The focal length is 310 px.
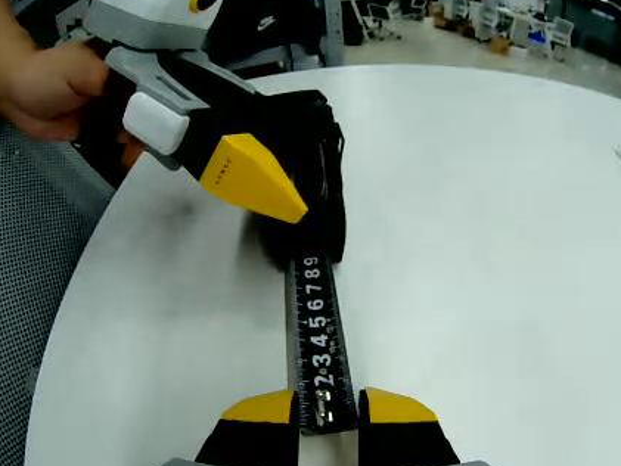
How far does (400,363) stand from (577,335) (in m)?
0.11

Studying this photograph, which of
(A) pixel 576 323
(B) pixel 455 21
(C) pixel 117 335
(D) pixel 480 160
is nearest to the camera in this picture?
(A) pixel 576 323

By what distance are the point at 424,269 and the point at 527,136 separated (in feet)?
0.74

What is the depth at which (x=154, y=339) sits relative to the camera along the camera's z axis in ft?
0.54

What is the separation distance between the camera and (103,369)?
5.85 inches

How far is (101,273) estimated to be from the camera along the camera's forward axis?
8.27 inches

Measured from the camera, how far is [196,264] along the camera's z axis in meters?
0.20

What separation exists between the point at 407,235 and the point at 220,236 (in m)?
0.13

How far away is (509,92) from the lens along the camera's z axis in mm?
347

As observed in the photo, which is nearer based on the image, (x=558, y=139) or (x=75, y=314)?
(x=75, y=314)

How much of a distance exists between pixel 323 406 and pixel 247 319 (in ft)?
0.25

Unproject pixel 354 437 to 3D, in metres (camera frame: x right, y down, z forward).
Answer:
(0.018, 0.090, 0.116)

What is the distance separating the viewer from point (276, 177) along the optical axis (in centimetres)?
14.3

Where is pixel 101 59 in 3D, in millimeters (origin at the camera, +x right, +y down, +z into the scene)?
(-116, -94, 122)

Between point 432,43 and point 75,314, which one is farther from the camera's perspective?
point 432,43

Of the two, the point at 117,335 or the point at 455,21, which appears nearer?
the point at 117,335

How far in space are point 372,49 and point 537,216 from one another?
357.4 cm

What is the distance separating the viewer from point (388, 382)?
0.428 ft

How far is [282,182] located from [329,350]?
7.9 cm

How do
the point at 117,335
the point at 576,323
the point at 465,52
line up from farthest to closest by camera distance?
the point at 465,52, the point at 117,335, the point at 576,323

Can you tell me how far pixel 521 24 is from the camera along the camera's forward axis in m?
2.66

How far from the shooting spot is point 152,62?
0.444 feet

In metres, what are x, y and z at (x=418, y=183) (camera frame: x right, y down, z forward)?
(0.080, -0.037, 0.223)
